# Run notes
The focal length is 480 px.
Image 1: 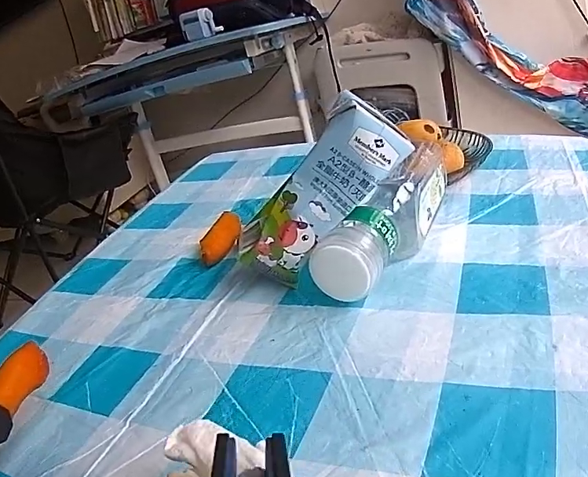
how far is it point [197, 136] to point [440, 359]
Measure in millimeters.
1493
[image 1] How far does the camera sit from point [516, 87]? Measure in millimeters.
1128
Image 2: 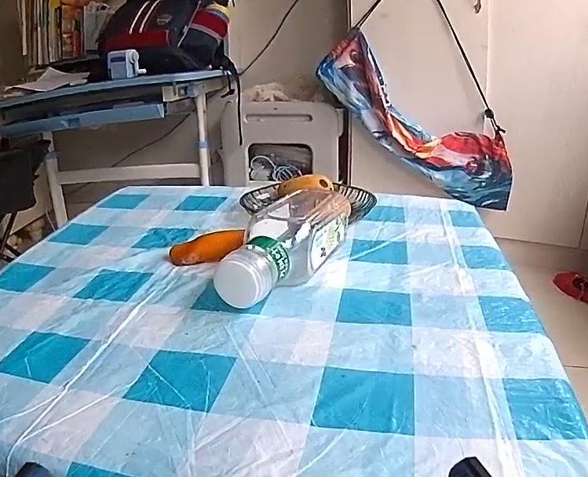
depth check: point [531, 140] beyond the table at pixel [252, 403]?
Yes
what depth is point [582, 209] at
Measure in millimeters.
1385
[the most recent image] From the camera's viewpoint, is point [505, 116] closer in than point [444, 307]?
No
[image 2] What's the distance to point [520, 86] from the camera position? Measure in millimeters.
1296
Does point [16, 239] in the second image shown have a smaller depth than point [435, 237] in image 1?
No
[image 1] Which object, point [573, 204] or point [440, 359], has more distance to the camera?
point [573, 204]
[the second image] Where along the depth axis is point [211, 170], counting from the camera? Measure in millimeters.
1582
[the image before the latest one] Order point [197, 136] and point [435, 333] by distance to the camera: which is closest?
point [435, 333]
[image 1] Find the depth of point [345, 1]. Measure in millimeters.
1437
